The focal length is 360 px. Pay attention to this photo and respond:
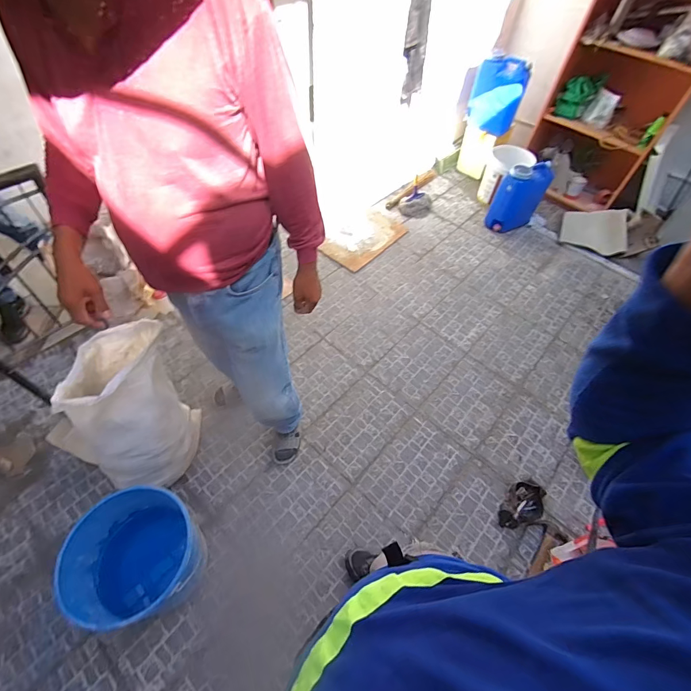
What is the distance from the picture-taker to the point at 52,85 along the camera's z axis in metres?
0.606

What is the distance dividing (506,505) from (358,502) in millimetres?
596

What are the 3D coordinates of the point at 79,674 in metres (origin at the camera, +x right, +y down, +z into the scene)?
(-0.828, 1.025, 1.135)

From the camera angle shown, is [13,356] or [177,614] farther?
[13,356]

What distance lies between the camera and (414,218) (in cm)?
265.0

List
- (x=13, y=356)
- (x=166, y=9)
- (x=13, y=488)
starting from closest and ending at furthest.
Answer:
(x=166, y=9), (x=13, y=488), (x=13, y=356)

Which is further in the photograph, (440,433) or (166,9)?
(440,433)

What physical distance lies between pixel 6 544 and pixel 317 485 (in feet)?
3.775

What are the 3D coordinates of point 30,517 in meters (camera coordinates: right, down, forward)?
(-1.195, 0.653, 1.384)

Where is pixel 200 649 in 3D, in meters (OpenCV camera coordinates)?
(-0.478, 1.006, 1.205)

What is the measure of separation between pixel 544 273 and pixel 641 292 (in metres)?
2.488

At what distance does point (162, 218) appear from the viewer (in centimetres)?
67.5

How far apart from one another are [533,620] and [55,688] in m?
1.608

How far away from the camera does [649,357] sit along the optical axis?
0.214 meters

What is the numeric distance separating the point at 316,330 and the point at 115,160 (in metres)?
1.427

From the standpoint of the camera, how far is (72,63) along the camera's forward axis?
530 mm

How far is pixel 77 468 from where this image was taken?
149.5cm

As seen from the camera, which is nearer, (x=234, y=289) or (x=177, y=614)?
(x=234, y=289)

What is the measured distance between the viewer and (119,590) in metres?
1.161

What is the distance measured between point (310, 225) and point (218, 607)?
4.329 ft

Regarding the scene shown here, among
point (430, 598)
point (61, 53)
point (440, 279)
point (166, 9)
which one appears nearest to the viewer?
point (430, 598)

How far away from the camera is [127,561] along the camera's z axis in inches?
47.25

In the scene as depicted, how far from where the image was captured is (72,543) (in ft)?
3.415
